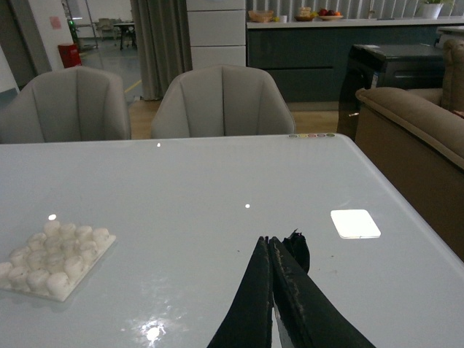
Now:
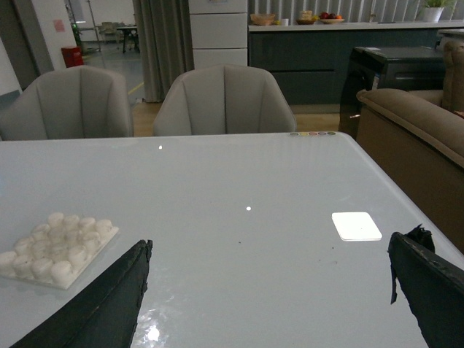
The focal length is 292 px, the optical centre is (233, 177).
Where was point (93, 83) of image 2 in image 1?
[89, 84]
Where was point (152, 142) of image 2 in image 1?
[149, 145]
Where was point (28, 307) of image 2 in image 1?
[24, 320]
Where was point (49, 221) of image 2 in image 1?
[45, 230]
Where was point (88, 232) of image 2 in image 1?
[85, 241]
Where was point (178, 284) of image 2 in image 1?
[176, 294]
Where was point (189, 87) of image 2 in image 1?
[186, 88]
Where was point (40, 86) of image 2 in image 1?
[36, 87]
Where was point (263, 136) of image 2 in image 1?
[261, 138]
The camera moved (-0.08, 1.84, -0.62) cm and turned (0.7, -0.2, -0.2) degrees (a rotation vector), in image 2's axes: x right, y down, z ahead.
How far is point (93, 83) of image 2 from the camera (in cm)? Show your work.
In image 1: (89, 84)
Lens distortion: small
With the camera's turn undone = (89, 84) rotated by (-0.7, 0.2, 0.2) degrees = (91, 88)
Shift in y = 88 - 83 = 5 px, too small to triangulate
Depth ≈ 100.9 cm
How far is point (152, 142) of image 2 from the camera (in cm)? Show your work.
In image 1: (149, 145)
Lens distortion: small
With the camera's turn undone = (149, 145) rotated by (-0.7, 0.2, 0.2) degrees = (150, 148)
Shift in y = 148 - 142 = 6 px, too small to triangulate
Depth ≈ 83.7 cm
